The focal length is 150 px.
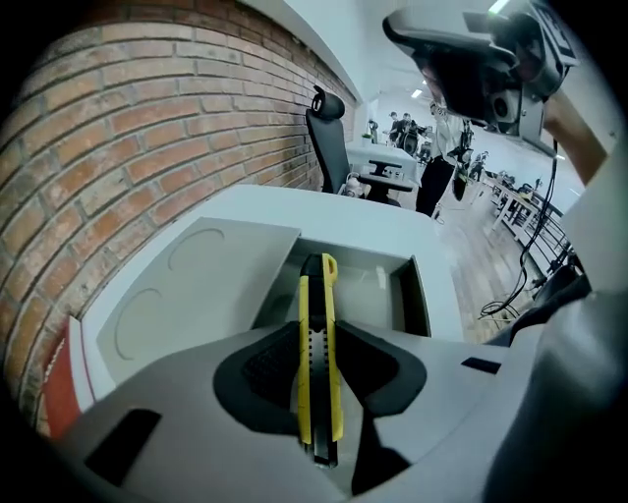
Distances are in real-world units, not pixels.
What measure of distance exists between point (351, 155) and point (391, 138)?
206.4 centimetres

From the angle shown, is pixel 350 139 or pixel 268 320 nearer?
pixel 268 320

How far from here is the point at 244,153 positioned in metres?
0.436

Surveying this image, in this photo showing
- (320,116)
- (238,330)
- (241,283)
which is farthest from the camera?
(320,116)

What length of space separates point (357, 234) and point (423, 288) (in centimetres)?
13.9

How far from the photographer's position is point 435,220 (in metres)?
1.706

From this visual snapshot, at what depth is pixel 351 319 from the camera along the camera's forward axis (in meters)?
0.139

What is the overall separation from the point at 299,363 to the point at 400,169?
57.04 inches

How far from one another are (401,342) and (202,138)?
544mm

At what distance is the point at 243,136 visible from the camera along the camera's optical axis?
1.321 feet

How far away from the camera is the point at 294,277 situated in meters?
0.176

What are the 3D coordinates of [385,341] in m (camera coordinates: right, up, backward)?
(0.040, -0.050, -0.071)

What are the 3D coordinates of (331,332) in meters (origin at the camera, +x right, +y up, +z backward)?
(0.013, -0.060, -0.101)

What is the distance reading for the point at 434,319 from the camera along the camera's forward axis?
0.130 meters

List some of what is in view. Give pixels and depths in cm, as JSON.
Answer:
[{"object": "open grey box", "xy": [416, 295], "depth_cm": 12.7}]

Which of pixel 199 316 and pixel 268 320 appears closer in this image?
pixel 199 316

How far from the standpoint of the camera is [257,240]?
15.9cm

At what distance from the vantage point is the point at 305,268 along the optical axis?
13.1cm
